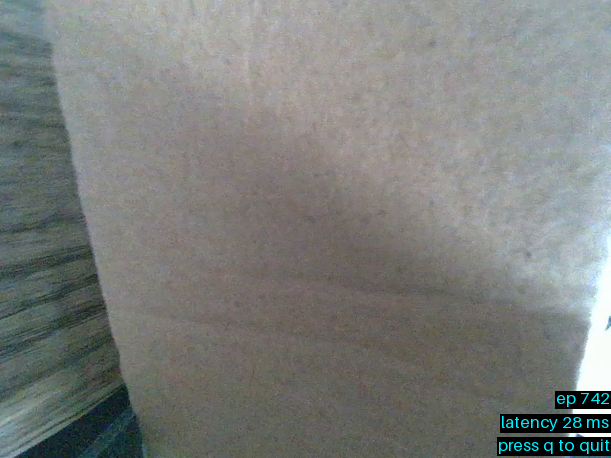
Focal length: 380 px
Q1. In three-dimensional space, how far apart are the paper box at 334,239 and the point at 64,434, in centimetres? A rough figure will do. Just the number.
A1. 5

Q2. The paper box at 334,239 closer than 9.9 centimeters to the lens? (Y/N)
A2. Y.

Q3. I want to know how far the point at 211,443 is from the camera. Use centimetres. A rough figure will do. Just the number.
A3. 7

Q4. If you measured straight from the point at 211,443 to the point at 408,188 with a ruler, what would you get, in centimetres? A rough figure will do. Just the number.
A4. 6

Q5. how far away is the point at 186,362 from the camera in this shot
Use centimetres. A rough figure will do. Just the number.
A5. 7

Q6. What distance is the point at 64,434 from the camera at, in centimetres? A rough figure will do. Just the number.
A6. 5

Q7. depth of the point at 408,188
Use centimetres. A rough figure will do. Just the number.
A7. 5

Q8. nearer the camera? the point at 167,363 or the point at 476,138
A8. point at 476,138

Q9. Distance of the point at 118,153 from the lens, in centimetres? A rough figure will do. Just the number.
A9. 6

